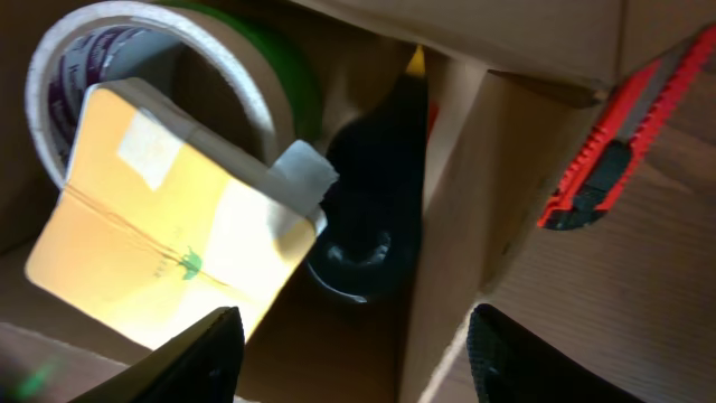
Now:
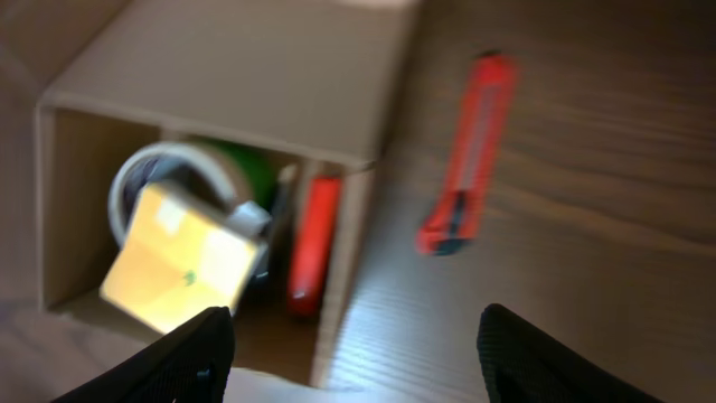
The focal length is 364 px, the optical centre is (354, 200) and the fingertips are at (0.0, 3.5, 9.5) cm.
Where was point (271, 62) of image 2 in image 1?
out of view
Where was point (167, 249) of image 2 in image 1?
[144, 211]
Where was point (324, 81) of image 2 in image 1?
out of view
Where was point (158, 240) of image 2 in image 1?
[126, 194]
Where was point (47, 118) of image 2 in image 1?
out of view
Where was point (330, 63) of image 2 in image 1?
out of view
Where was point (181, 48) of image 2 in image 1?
out of view
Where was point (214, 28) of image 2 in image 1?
out of view
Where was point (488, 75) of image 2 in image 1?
out of view
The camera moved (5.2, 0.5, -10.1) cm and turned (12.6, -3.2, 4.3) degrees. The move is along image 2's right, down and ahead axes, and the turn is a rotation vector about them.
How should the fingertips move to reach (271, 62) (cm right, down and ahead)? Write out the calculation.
Match in image 1: out of view, so can't triangulate
Estimated depth ≈ 21.7 cm
Right of the camera = (x − centre x) × depth ÷ focal length = (271 − 354) × 21.7 ÷ 364 = -4.9 cm
Down from the camera = (y − centre y) × depth ÷ focal length = (62 − 200) × 21.7 ÷ 364 = -8.2 cm
From the fingertips = (right, down, depth) − fingertips = (-4.9, -8.2, 21.7) − (0.0, 3.5, 9.5) = (-4.9, -11.7, 12.2) cm
Between the fingers? no
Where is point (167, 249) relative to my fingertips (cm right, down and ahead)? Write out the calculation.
Match in image 1: (144, 211)
Lens distortion: small
Corrected for the turn = (144, 211) rotated by (-12.6, 3.2, -4.3) degrees = (168, 307)
Parallax in y = 307 − 249 = 58 px
Pixels from centre = 307 − 200 = 107 px
Depth = (focal length × move down − pixels from centre × move ahead) ÷ parallax = (364 × 0.5 − 107 × (-10.1)) ÷ 58 = (182 − (-1080.7)) ÷ 58 = 1262.7 ÷ 58 = 21.8 cm
Right of the camera = (x − centre x) × depth ÷ focal length = (167 − 354) × 21.8 ÷ 364 = -11.2 cm
Down from the camera = (y − centre y) × depth ÷ focal length = (249 − 200) × 21.8 ÷ 364 = 2.9 cm
From the fingertips = (right, down, depth) − fingertips = (-11.2, 2.9, 21.8) − (0.0, 3.5, 9.5) = (-11.2, -0.6, 12.3) cm
Between the fingers? no
